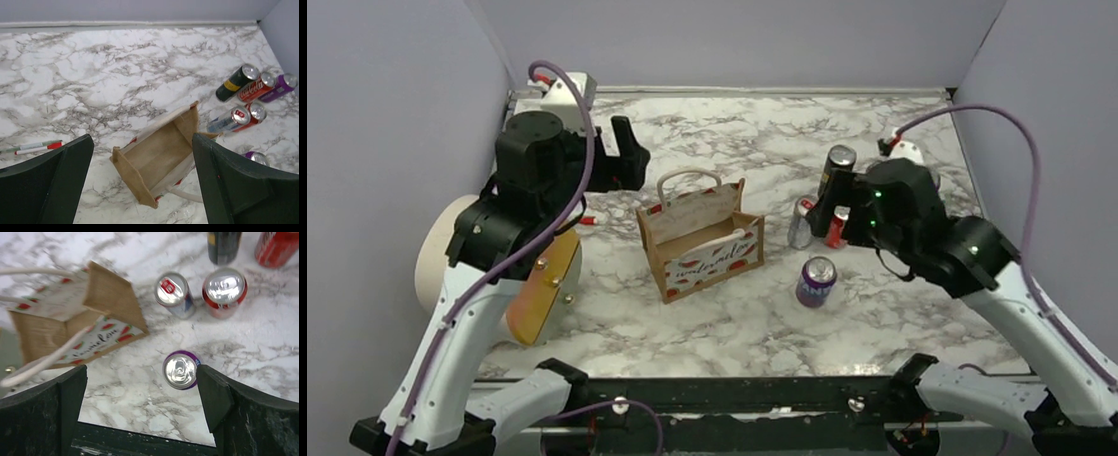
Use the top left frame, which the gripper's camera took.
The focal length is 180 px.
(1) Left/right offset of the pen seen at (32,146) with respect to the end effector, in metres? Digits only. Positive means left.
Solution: +0.284
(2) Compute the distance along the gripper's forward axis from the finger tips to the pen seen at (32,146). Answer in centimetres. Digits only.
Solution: 14.8
